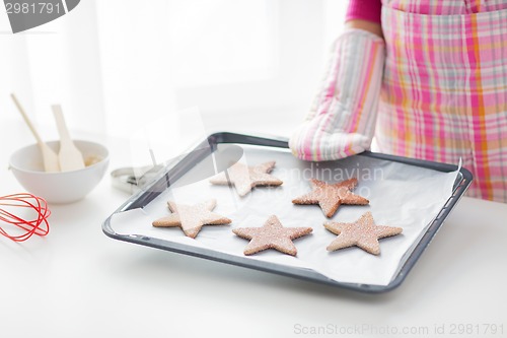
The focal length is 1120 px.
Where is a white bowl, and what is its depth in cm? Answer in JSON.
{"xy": [61, 180], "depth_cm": 164.6}
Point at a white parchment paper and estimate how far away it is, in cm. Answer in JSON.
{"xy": [250, 210], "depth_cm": 159.4}
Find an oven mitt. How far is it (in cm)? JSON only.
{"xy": [344, 100], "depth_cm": 174.7}
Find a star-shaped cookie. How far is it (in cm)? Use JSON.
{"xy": [192, 217], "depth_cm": 155.9}
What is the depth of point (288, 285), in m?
1.458
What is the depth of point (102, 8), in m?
2.298
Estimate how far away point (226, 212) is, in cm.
159.1
